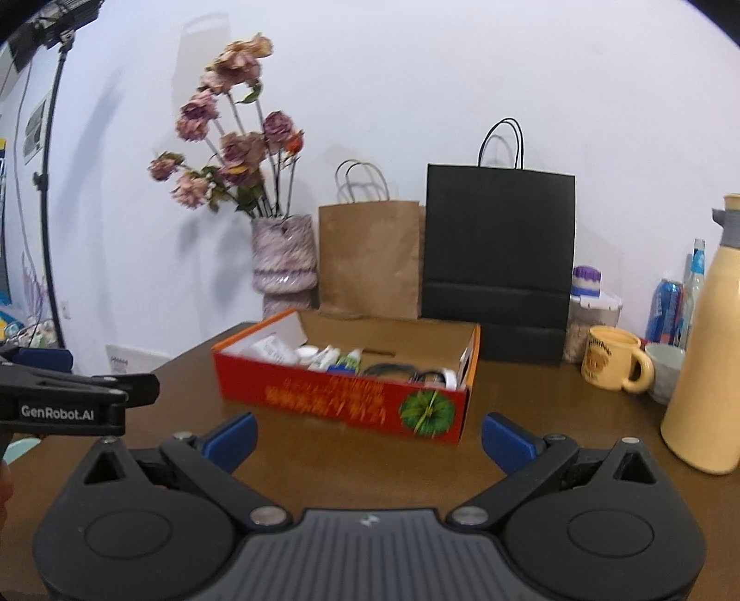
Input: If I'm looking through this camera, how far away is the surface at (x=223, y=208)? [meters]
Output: 0.763 m
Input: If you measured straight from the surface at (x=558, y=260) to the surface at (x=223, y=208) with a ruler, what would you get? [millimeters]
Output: 751 mm
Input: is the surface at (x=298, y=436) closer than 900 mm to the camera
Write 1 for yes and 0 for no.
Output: 1
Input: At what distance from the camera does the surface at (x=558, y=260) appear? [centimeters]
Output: 49.8 cm
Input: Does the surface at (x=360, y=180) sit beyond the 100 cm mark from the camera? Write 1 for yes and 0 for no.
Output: 0
